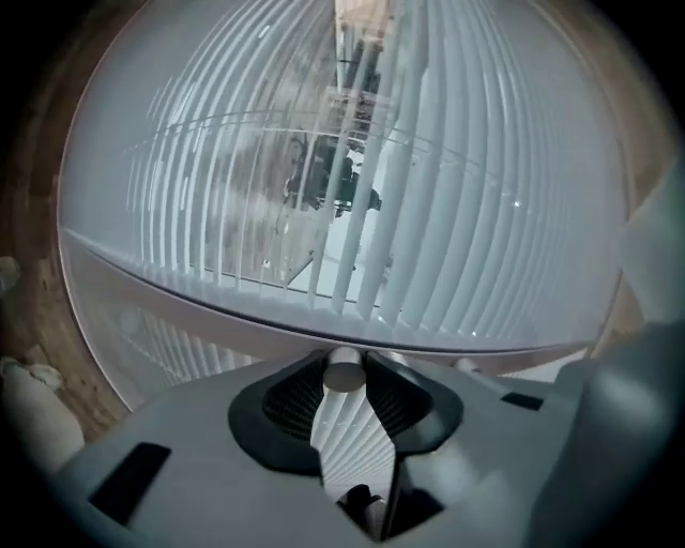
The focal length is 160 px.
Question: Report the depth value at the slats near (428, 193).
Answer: Roughly 113 mm.

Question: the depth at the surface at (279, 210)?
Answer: Roughly 115 mm.

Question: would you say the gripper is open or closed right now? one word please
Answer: closed

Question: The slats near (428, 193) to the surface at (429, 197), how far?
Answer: Roughly 4 mm.

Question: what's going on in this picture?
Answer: a wide fisheye view looks past a grey gripper at a row of pale slats, with a glossy surface reflecting some of the scene and brown wood-look areas at the edges.

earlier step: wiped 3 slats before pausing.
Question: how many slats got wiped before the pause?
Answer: 3 slats were wiped before the pause.

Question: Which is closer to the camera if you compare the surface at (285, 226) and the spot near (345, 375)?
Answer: The spot near (345, 375).

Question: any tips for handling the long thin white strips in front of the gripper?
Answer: touch them lightly and avoid pulling hard, since thin strips like these could bend or crease.

